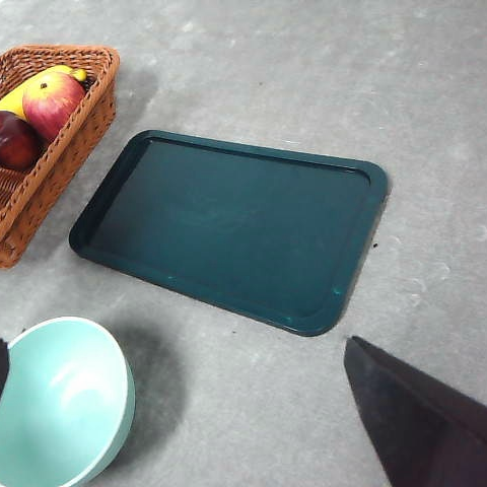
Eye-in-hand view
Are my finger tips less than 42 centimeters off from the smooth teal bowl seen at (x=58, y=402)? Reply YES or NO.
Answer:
YES
